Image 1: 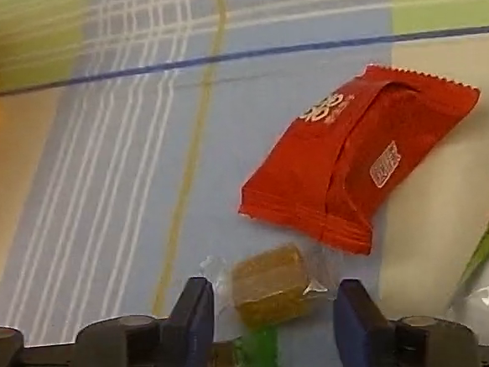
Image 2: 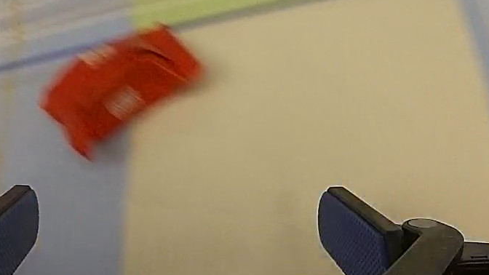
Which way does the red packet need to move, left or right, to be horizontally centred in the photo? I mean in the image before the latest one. left
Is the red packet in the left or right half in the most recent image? left
